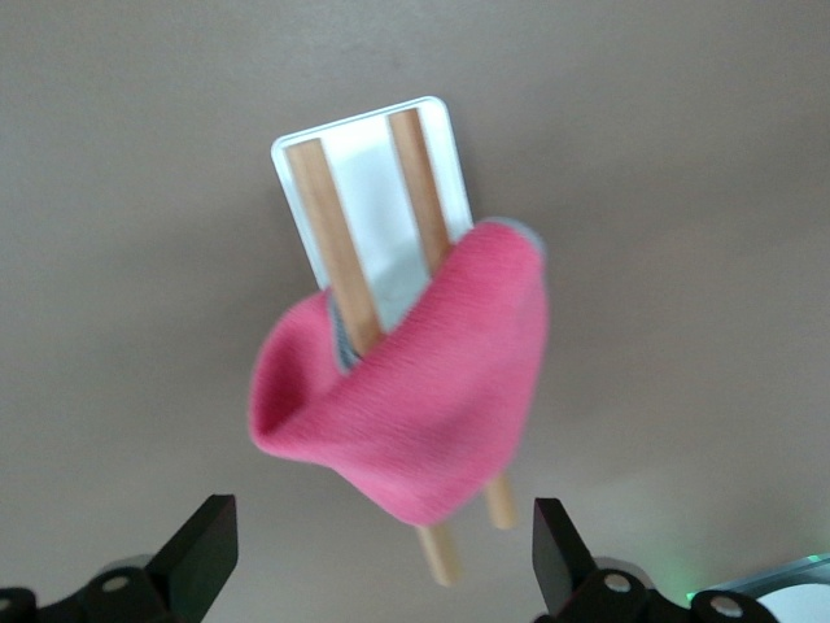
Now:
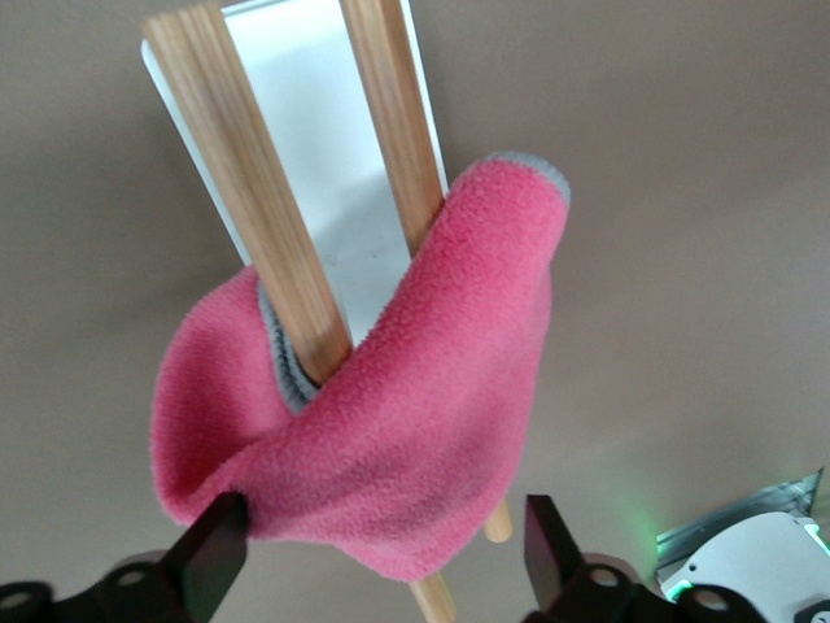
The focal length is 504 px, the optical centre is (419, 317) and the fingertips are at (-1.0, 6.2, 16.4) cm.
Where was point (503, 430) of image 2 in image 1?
[496, 417]
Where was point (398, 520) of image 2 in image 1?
[409, 462]
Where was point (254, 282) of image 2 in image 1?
[326, 295]
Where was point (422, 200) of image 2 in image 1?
[435, 245]
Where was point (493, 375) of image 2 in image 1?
[479, 365]
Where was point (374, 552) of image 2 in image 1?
[391, 489]
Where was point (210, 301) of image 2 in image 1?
[297, 309]
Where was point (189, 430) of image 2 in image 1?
[275, 394]
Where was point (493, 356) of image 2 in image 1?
[481, 352]
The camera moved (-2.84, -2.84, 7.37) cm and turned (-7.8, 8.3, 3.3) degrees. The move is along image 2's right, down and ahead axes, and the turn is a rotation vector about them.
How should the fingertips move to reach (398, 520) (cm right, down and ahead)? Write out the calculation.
In image 1: (409, 462)
Lens distortion: small
With the camera's turn undone = (409, 462) rotated by (7.8, -8.3, -3.3) degrees = (343, 394)
Shift in y = 394 − 520 = -126 px
Pixels from centre = 394 − 317 = 77 px
Depth = (focal length × move down − pixels from centre × move ahead) ÷ shift = (504 × (-2.84) − 77 × 7.37) ÷ (-126) = (-1431.36 − 567.49) ÷ (-126) = -1998.85 ÷ (-126) = 15.9 cm
Right of the camera = (x − centre x) × depth ÷ focal length = (398 − 419) × 15.9 ÷ 504 = -0.7 cm
Down from the camera = (y − centre y) × depth ÷ focal length = (520 − 317) × 15.9 ÷ 504 = 6.4 cm
Offset = (right, down, depth) − fingertips = (-0.7, 6.4, 15.9) − (-1.0, 6.2, 16.4) = (0.3, 0.2, -0.5) cm
If I closed now, would that point be between the fingertips? yes
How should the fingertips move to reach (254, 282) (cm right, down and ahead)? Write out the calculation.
In image 1: (326, 295)
Lens distortion: small
With the camera's turn undone = (326, 295) rotated by (7.8, -8.3, -3.3) degrees = (243, 231)
Shift in y = 231 − 282 = -51 px
Pixels from centre = 231 − 317 = -86 px
Depth = (focal length × move down − pixels from centre × move ahead) ÷ shift = (504 × (-2.84) − (-86) × 7.37) ÷ (-51) = (-1431.36 − (-633.82)) ÷ (-51) = -797.54 ÷ (-51) = 15.6 cm
Right of the camera = (x − centre x) × depth ÷ focal length = (254 − 419) × 15.6 ÷ 504 = -5.1 cm
Down from the camera = (y − centre y) × depth ÷ focal length = (282 − 317) × 15.6 ÷ 504 = -1.1 cm
Offset = (right, down, depth) − fingertips = (-5.1, -1.1, 15.6) − (-1.0, 6.2, 16.4) = (-4.1, -7.3, -0.8) cm
If I closed now, would that point be between the fingertips? no
